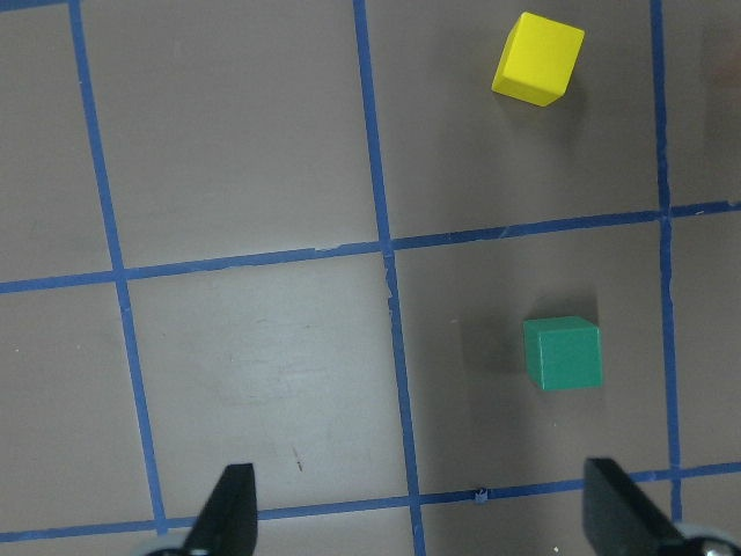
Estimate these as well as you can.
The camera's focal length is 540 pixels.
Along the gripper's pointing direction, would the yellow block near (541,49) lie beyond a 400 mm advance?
No.
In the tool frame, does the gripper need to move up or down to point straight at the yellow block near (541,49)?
Up.
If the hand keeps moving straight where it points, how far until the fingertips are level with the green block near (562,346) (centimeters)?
26.2 cm.
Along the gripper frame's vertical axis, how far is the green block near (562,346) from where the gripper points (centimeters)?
2.5 cm down.
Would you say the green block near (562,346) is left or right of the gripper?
Right.
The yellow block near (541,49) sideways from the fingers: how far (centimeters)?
11.0 cm right.
